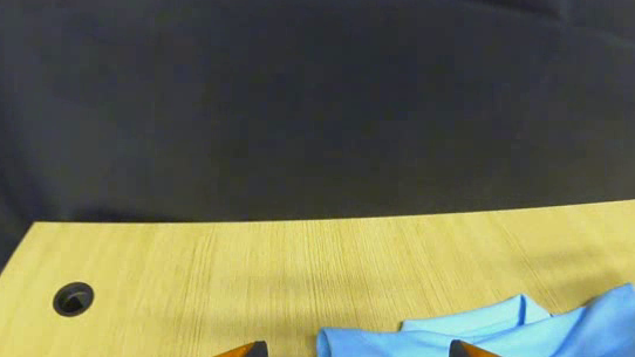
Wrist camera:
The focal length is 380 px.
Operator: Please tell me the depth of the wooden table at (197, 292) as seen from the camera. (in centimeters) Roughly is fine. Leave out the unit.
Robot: 37
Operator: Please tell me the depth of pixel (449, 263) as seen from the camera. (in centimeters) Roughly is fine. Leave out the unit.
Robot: 40
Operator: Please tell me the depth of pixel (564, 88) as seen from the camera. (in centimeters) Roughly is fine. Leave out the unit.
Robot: 31
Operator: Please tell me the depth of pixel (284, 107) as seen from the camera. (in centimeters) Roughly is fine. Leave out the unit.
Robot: 33
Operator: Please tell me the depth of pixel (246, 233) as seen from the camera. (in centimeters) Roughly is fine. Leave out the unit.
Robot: 45
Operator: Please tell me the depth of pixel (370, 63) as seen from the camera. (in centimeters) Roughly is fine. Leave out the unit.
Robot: 30
